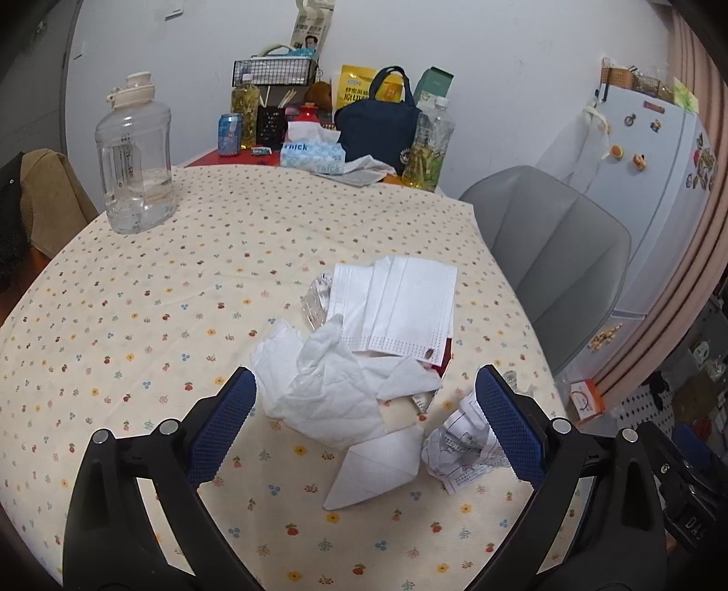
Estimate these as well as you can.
the spot at pixel (420,194) camera distance ... 562 mm.
far object the spot at pixel (178,334) vs the spot at pixel (363,418) ... The spot at pixel (178,334).
distance between the spot at pixel (420,194) and the spot at pixel (393,207) ... 109 mm.
